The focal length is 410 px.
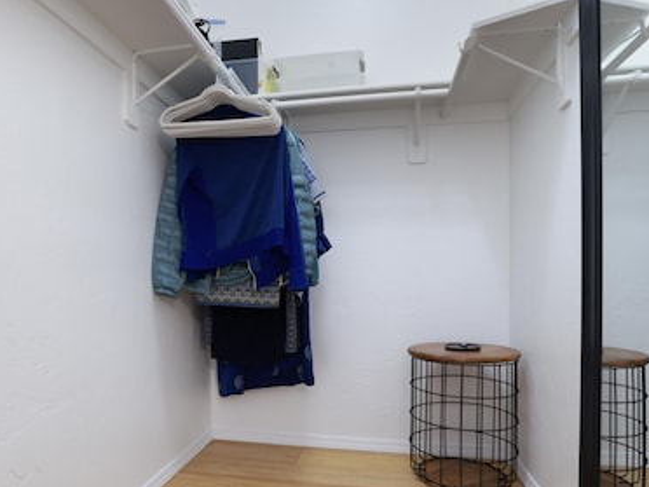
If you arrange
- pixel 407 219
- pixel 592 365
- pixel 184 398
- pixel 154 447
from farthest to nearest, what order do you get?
1. pixel 407 219
2. pixel 184 398
3. pixel 154 447
4. pixel 592 365

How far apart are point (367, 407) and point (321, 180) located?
1.28m

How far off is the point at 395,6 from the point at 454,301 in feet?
5.32

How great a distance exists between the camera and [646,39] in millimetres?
1163

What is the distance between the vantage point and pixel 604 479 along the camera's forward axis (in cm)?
122

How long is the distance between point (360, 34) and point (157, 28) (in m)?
1.30

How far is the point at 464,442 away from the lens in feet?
7.06

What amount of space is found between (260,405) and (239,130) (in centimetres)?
150

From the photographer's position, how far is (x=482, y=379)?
214cm

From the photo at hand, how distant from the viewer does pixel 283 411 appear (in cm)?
225

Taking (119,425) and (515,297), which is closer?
(119,425)

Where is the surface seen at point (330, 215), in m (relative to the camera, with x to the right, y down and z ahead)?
(0.01, -0.14, 2.34)

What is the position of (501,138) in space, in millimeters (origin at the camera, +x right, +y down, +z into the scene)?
(861, -505, 2294)

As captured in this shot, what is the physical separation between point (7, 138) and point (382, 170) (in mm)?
1727

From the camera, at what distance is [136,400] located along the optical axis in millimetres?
1516

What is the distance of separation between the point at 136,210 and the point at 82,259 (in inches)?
15.4

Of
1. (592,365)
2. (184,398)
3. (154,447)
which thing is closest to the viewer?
(592,365)

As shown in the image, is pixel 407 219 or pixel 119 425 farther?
pixel 407 219

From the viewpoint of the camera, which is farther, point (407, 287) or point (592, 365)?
point (407, 287)

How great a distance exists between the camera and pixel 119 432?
4.56 feet

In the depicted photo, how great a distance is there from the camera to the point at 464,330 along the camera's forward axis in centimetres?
222

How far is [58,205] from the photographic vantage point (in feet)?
3.88

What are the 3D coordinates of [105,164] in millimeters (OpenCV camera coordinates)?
(-802, -278, 1436)
